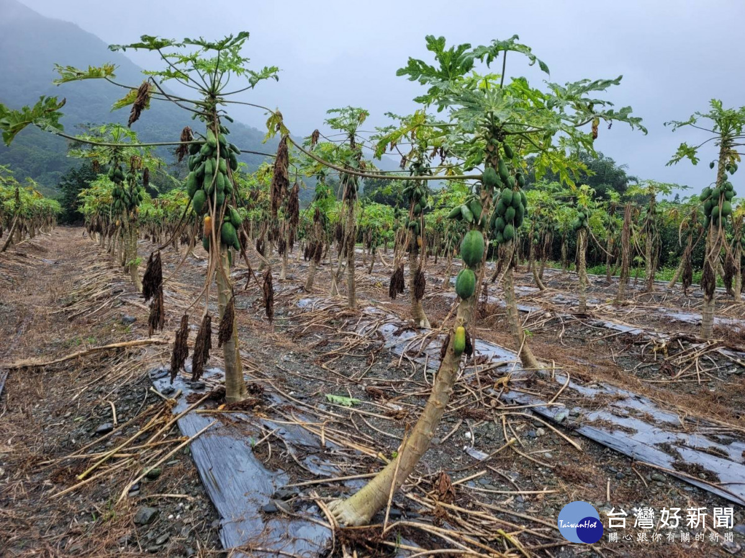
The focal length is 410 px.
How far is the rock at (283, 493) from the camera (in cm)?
278.7
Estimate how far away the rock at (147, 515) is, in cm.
275.2
